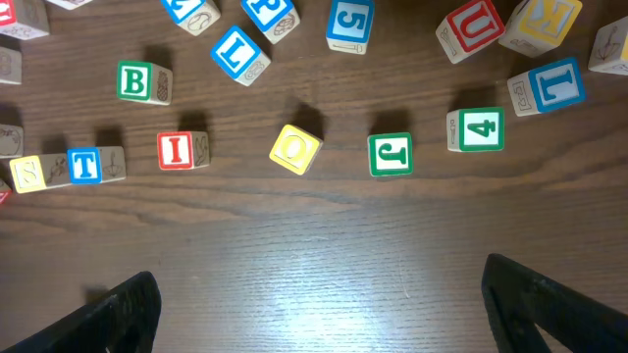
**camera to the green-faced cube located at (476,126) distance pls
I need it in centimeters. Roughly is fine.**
~22 cm

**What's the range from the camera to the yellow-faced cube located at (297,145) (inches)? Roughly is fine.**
~9 in

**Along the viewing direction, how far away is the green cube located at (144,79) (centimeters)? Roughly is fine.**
~25 cm

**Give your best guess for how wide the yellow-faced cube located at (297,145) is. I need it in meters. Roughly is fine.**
~0.03 m

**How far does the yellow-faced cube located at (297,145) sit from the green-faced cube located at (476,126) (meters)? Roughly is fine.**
~0.13 m

